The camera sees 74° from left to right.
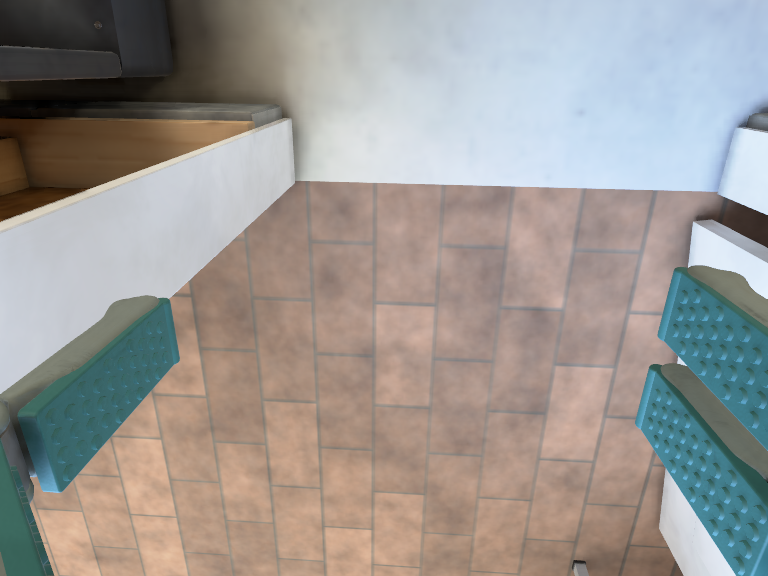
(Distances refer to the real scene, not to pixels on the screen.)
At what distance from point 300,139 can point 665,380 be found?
3.469 feet

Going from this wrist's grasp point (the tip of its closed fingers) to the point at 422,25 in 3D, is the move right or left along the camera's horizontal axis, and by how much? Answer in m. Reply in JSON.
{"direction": "right", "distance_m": 0.069}

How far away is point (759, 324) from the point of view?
0.298 feet

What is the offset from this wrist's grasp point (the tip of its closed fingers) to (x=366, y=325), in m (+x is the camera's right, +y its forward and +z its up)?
(-0.049, 1.129, -0.080)

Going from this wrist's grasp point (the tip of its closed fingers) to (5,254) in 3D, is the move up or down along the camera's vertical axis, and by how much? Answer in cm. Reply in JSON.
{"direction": "up", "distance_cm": 3.5}

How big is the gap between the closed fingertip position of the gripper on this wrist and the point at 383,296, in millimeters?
1095

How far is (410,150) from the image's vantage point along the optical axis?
1086 mm

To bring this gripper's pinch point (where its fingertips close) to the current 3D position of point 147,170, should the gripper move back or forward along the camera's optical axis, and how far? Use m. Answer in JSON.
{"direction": "forward", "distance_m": 0.391}

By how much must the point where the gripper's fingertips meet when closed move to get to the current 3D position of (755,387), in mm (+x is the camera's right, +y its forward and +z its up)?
(59, -40, -5)

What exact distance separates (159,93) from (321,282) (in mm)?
532

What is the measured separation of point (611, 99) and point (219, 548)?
1649 mm

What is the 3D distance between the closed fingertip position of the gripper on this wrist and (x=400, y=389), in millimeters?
1224

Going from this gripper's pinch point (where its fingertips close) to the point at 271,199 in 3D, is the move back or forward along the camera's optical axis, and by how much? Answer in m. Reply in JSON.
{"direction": "forward", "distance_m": 0.815}

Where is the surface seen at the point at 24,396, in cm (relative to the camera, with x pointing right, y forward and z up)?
(-6.4, 9.1, -1.9)

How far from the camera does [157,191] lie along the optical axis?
0.52 meters

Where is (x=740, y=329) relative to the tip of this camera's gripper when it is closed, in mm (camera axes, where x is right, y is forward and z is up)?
(59, -37, 5)

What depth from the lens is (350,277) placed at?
121.1cm

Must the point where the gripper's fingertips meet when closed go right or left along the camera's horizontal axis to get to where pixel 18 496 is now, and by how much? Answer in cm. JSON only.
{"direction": "left", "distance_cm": 5.6}

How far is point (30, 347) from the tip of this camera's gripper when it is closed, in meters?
0.34

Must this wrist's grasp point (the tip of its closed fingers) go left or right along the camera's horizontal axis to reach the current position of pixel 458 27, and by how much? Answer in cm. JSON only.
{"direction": "right", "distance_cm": 13.8}
